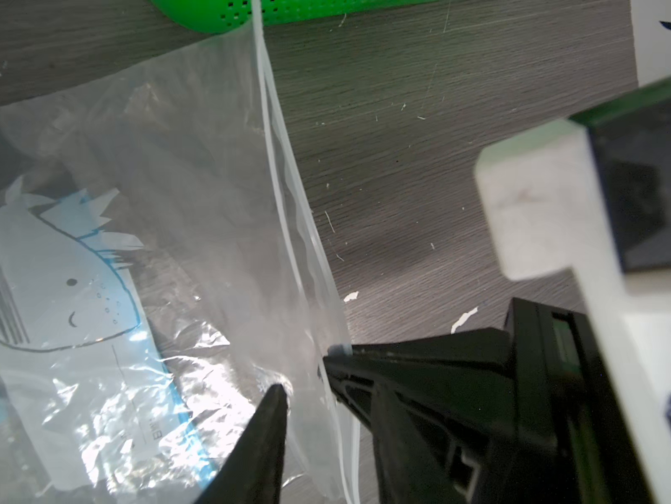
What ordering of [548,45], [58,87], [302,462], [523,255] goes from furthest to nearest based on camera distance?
[548,45]
[302,462]
[58,87]
[523,255]

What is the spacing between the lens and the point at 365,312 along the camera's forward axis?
22.4 cm

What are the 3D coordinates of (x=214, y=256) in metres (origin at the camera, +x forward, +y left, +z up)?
(0.181, 0.080, -0.003)

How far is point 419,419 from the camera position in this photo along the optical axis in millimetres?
104

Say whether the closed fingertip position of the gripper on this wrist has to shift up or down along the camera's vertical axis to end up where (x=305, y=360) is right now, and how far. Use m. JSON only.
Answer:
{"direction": "down", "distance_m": 0.026}

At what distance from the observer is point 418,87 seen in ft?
0.731

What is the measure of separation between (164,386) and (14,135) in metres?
0.155

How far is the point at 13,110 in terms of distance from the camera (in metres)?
0.139

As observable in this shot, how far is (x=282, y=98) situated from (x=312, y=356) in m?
0.172

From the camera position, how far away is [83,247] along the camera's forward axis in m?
0.155

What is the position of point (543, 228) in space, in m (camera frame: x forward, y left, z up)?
(0.060, -0.043, 0.005)

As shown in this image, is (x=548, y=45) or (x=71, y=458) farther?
(x=548, y=45)

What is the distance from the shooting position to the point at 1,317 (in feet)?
0.476

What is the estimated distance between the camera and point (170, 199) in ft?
0.555

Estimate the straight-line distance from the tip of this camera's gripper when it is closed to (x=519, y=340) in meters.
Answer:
0.070

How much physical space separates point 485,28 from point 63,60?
304mm

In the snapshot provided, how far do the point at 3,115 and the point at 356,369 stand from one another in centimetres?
21.5

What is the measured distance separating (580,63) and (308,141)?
11.60 inches

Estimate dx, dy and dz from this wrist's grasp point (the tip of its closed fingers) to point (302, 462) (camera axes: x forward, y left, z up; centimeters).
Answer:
(11.7, 2.1, -9.9)

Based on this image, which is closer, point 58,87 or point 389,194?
point 58,87

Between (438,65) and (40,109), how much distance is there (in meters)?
0.266

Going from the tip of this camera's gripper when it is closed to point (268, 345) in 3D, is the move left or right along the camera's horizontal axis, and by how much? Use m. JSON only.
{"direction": "left", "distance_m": 0.043}

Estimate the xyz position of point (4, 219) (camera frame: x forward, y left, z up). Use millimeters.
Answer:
(142, 176, 16)

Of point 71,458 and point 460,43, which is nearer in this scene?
point 71,458

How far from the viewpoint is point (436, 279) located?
0.244 metres

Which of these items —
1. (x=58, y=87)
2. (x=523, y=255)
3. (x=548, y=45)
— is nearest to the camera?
(x=523, y=255)

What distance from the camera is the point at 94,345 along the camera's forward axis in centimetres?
16.1
